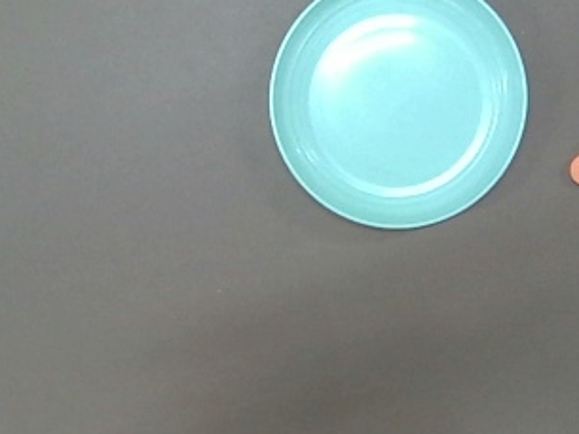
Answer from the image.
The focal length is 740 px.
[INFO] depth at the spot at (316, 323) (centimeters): 61.3
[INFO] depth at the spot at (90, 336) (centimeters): 62.5
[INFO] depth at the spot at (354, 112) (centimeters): 57.9
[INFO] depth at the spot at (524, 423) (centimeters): 61.6
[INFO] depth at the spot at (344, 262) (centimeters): 60.5
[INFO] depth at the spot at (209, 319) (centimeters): 61.7
